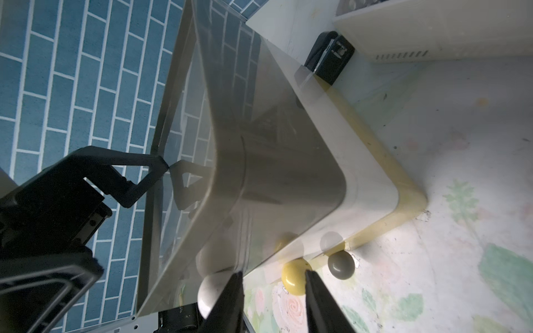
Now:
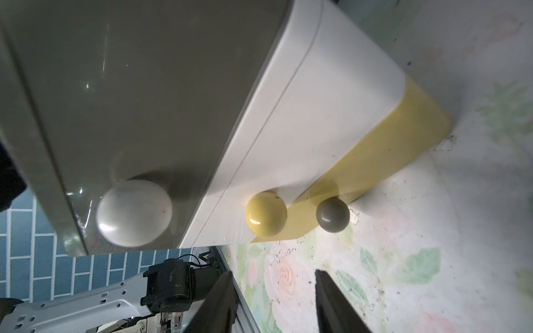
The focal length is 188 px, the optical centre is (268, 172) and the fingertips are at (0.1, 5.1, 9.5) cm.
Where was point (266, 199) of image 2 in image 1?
[299, 267]
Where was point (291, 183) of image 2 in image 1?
[314, 252]
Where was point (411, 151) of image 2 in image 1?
[400, 220]
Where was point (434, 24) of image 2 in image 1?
[412, 123]
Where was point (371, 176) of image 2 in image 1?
[371, 236]
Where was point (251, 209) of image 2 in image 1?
[287, 273]
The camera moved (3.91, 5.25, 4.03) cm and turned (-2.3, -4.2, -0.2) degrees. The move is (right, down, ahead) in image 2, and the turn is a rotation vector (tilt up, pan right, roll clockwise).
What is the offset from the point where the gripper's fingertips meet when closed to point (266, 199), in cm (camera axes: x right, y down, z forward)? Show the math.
Same point in image 1: (299, 267)
Lens distortion: small, but non-square pixels can throw off triangulation
Depth ≈ 12.2 cm
Right of the camera = (x − centre x) × depth ÷ focal length = (266 − 268) × 12.2 ÷ 188 = -0.1 cm
Down from the camera = (y − centre y) × depth ÷ focal length = (199 − 172) × 12.2 ÷ 188 = 1.8 cm
Offset = (right, down, depth) − fingertips = (-0.1, 1.8, 12.2) − (0.1, 5.1, 9.5) = (-0.2, -3.3, 2.7) cm
Between the fingers? no
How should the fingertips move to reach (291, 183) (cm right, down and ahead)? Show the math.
Same point in image 1: (314, 252)
Lens distortion: small, but non-square pixels can throw off triangulation
Depth ≈ 12.9 cm
Right of the camera = (x − centre x) × depth ÷ focal length = (291 − 268) × 12.9 ÷ 188 = 1.6 cm
Down from the camera = (y − centre y) × depth ÷ focal length = (183 − 172) × 12.9 ÷ 188 = 0.8 cm
Offset = (right, down, depth) − fingertips = (1.6, 0.8, 12.9) − (0.1, 5.1, 9.5) = (1.5, -4.3, 3.4) cm
Between the fingers? no
